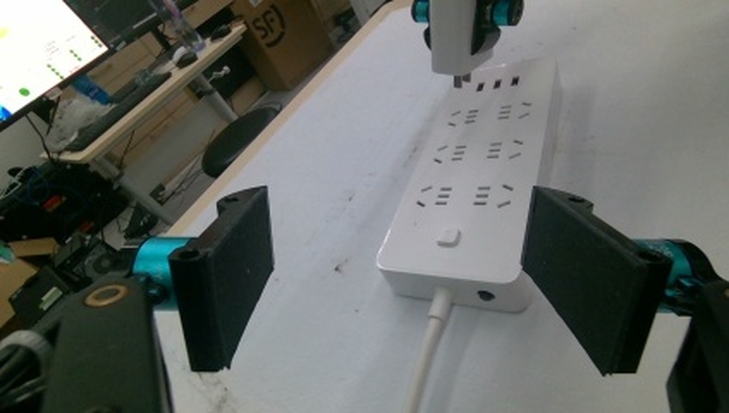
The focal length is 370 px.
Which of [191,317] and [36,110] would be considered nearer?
[191,317]

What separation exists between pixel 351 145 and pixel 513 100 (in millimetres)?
174

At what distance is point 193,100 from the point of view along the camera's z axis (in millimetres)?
2074

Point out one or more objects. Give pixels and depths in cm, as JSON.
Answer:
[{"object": "charger", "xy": [459, 35], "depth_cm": 23.3}, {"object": "strip", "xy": [477, 172], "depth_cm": 24.7}]

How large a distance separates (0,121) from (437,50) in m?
1.584

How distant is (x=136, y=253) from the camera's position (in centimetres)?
8.0

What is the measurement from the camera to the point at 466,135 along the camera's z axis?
10.97 inches

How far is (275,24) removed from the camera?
2.374m

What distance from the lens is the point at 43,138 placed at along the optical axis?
1.317 meters

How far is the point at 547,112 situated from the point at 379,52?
34.9 centimetres

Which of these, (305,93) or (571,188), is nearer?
(571,188)

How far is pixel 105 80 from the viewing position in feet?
6.618

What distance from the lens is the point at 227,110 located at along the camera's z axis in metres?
1.832

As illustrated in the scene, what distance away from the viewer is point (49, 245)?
2.058m

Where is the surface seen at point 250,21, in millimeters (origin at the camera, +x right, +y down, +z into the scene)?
(-698, -1126, 2260)

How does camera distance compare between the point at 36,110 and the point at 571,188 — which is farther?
the point at 36,110

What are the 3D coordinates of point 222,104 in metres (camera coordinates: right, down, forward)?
(-0.691, -0.498, 1.808)

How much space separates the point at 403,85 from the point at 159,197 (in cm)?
223.5
